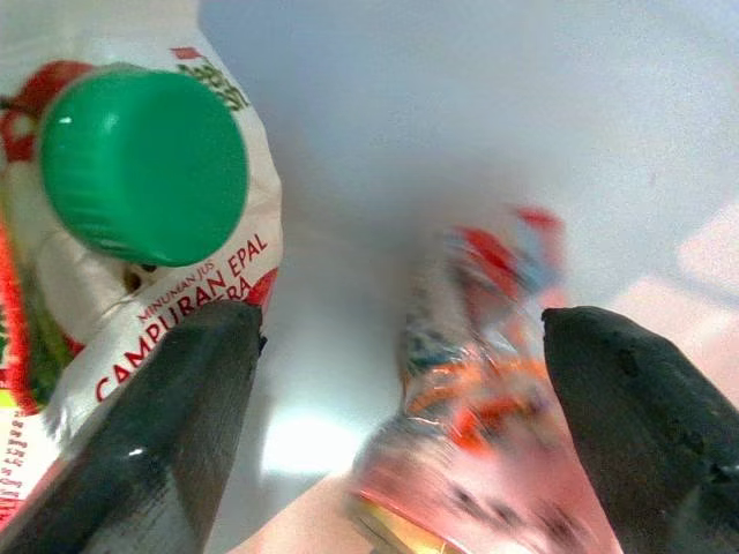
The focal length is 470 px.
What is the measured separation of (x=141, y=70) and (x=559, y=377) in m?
0.09

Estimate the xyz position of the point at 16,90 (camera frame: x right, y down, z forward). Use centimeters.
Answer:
(-5.2, -2.7, 6.8)

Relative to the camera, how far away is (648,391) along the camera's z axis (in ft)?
0.22

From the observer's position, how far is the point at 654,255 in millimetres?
175

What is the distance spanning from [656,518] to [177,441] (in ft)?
0.22

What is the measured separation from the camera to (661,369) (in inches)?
2.67

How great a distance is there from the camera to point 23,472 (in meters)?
0.07

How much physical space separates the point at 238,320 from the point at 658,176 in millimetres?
148

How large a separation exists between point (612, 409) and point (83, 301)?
8.8 cm

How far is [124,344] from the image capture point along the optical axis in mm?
81

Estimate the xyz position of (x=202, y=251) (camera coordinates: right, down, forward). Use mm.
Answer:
(-30, -4, 84)

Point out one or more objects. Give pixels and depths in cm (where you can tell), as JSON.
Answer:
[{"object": "juice carton", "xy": [139, 264], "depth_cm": 8.2}, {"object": "clear-wrapped red-and-orange packet", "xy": [485, 345]}]

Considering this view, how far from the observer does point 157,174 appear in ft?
0.22

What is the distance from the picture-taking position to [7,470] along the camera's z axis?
0.07 metres

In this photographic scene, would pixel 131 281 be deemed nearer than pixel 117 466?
No

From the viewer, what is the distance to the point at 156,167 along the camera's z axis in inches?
2.60
